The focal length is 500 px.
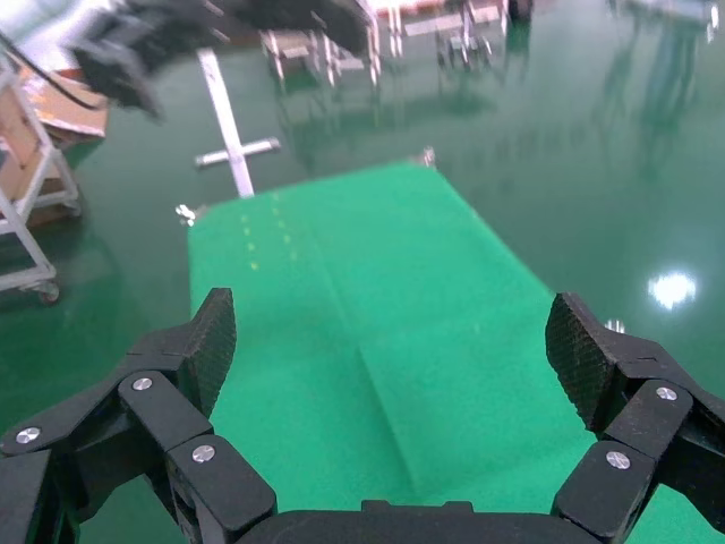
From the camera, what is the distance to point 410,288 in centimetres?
90.3

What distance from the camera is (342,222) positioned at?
3.618 ft

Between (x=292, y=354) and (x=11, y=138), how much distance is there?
1709 mm

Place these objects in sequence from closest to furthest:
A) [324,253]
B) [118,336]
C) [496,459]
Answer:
[496,459] → [324,253] → [118,336]

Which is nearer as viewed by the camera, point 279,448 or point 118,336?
point 279,448

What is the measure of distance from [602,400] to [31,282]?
2.06m

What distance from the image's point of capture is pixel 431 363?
2.519 ft

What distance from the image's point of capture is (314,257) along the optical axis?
1027 millimetres

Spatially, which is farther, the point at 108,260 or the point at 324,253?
the point at 108,260

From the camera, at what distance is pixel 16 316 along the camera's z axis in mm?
1739

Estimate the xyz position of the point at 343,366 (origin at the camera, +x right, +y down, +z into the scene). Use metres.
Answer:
(-0.030, 0.152, 0.794)

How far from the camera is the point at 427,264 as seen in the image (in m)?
0.94

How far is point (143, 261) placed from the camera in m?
1.87

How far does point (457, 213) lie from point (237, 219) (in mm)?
532

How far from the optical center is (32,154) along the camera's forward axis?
6.476 feet

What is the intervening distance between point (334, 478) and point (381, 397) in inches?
5.46

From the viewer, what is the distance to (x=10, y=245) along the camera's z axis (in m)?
1.97

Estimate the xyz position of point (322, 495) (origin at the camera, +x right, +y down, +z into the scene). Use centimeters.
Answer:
(-5.2, 29.1, 63.7)

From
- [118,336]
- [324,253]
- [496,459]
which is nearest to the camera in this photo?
[496,459]

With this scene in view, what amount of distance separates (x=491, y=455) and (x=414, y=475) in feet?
0.34

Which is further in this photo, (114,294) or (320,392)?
(114,294)

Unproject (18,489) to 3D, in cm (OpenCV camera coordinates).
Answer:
(-5.4, 3.4, 7.6)

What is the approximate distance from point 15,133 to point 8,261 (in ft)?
1.62
